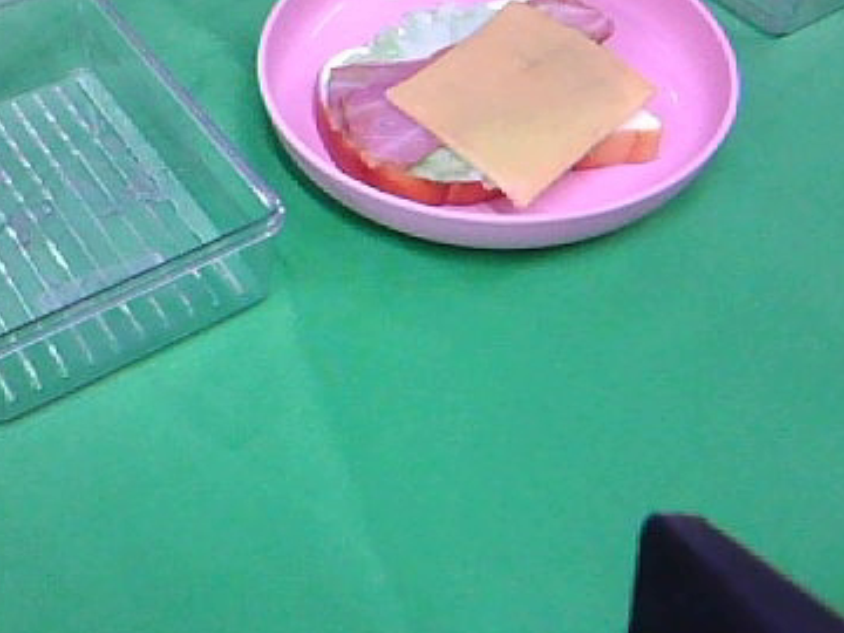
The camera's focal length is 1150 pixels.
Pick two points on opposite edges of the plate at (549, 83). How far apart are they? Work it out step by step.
True size ≈ 21.0 cm
Opposite edges: (259, 83), (739, 83)
Apparent size = 739 − 259 = 480 px
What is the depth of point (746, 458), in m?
0.418
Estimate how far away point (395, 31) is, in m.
0.538
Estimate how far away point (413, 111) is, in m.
0.495
